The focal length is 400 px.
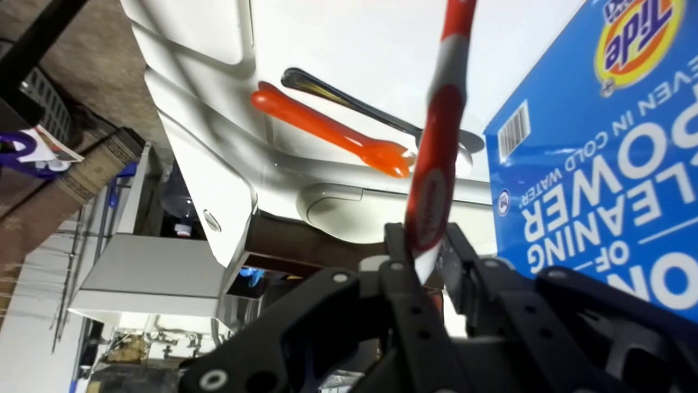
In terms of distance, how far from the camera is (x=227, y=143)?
425 millimetres

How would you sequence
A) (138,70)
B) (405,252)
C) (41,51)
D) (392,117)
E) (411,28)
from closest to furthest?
1. (405,252)
2. (411,28)
3. (392,117)
4. (41,51)
5. (138,70)

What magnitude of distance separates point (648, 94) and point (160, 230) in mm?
2120

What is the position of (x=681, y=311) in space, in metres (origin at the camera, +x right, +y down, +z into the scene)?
(0.117, 0.040, 0.142)

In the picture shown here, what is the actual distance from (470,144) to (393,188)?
102 mm

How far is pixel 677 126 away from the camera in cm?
15.2

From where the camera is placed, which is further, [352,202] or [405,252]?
[352,202]

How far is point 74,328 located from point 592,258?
2.425m

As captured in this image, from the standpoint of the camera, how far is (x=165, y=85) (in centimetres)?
40.8

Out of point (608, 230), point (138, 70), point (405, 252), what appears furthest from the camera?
point (138, 70)

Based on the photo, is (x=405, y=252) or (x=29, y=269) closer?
(x=405, y=252)

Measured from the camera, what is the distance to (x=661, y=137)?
6.24 inches

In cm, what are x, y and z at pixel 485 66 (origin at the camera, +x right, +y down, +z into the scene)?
(9.2, -9.2, 27.8)

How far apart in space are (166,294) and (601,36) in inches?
68.49

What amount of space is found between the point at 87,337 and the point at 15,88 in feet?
5.478

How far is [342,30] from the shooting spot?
25.7cm

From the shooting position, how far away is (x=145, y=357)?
1.984m

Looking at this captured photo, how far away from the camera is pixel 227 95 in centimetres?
35.6

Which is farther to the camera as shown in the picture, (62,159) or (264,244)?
(62,159)

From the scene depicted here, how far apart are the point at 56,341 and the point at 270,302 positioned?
6.633ft

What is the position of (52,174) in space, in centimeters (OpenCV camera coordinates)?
(-131.5, -10.8, 175.7)

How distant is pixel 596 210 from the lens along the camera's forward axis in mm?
191

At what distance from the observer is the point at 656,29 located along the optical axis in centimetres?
16.7
